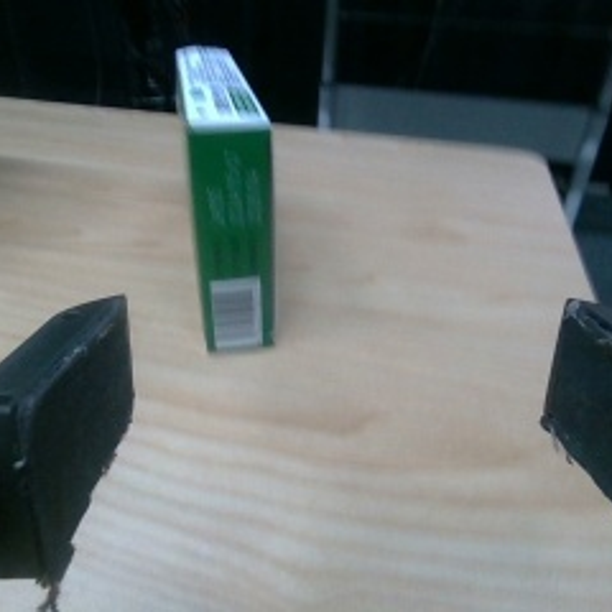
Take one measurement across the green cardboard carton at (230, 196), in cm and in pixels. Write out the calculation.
Real span ≈ 2.9 cm
Opposite edges: (191, 201), (275, 191)
Span in pixels = √((275 - 191)² + (201 - 191)²) = 85 px
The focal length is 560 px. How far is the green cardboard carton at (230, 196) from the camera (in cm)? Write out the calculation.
Depth = focal length × real span / span in pixels = 560 × 2.9 / 85 = 19.1 cm
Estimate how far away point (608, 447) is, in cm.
8.2
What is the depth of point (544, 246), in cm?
32.0
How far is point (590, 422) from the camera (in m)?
0.09
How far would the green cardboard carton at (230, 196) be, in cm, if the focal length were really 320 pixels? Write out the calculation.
Depth = focal length × real span / span in pixels = 320 × 2.9 / 85 = 10.9 cm
